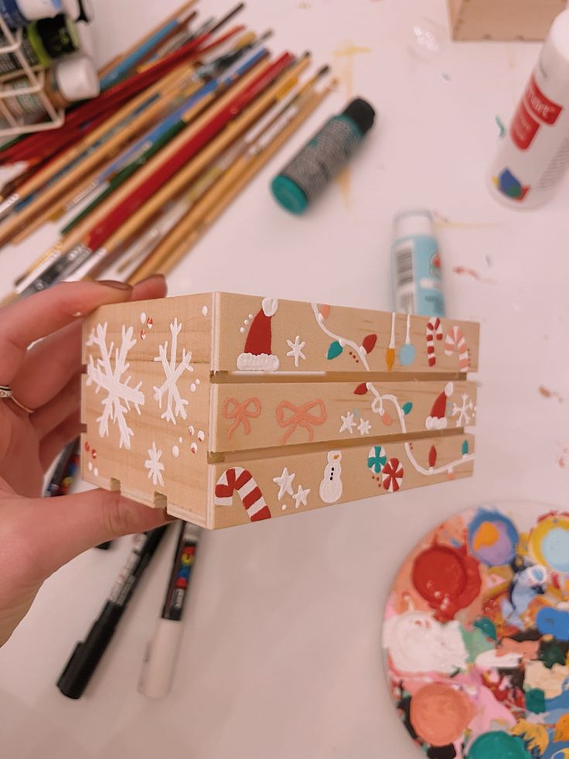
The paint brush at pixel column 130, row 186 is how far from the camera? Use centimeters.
44 centimetres

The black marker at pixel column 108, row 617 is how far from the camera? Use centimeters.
39 centimetres

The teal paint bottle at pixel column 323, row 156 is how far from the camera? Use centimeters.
44 centimetres

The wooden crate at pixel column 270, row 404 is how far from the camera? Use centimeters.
27 centimetres

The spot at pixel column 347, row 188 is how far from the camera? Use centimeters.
45 centimetres

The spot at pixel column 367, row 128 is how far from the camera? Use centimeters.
45 centimetres

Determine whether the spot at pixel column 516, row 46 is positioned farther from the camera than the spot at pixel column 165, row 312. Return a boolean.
true

